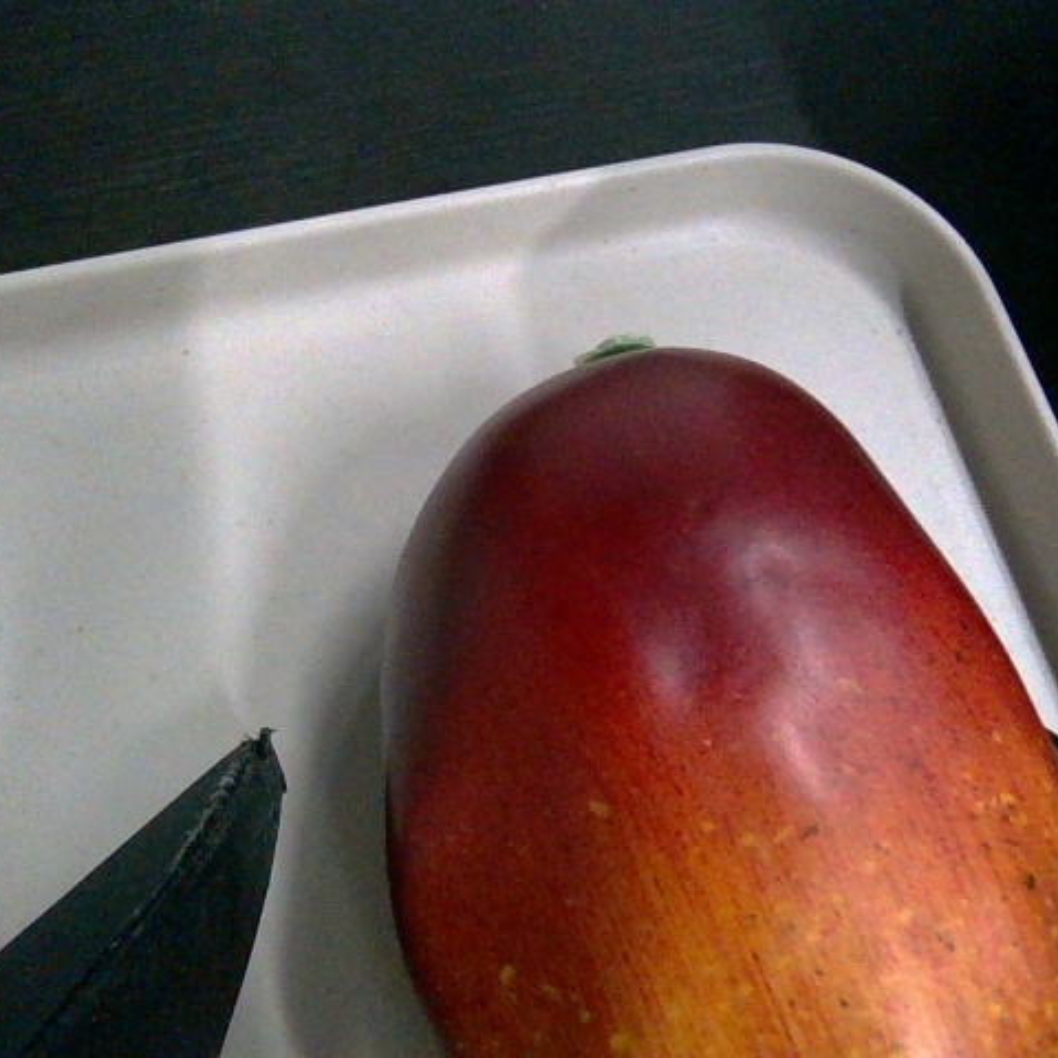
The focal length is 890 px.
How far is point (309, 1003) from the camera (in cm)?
10.2
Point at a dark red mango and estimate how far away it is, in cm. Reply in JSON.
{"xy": [752, 730], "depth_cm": 6.7}
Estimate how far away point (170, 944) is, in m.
0.07
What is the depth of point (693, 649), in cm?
7.0
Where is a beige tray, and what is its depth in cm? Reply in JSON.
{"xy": [115, 508], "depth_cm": 12.5}
